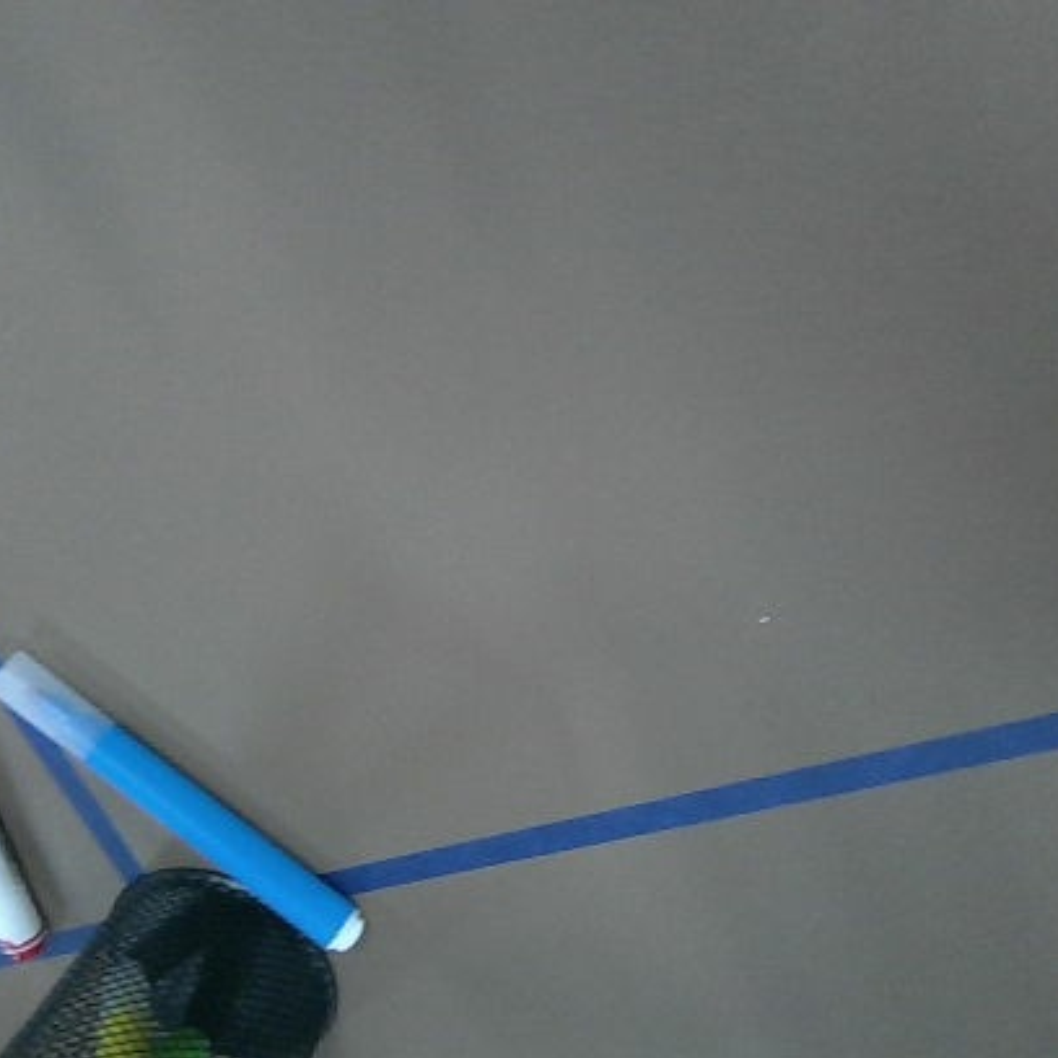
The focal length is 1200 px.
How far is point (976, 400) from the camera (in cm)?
25.5
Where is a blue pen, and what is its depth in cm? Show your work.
Pixel: (22, 685)
Edges: (1, 668), (357, 940)
Span in pixels = √((357 - 1)² + (940 - 668)²) = 448 px
Actual span ≈ 13.4 cm
Distance = focal length · actual span / span in pixels = 1200 · 13.4 / 448 = 35.9 cm
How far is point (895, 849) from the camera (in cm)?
31.1
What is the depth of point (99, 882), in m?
0.401
